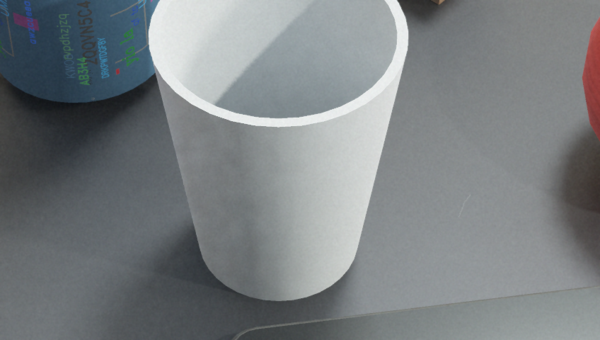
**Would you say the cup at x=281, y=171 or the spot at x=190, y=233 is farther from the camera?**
the spot at x=190, y=233

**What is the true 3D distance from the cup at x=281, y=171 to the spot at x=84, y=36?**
4.4 inches

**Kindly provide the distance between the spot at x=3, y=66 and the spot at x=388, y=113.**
6.2 inches

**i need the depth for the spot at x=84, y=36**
20.7 inches

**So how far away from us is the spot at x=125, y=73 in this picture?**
21.5 inches

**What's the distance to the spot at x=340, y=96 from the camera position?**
19.6 inches

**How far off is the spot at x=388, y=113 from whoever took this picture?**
18.0 inches

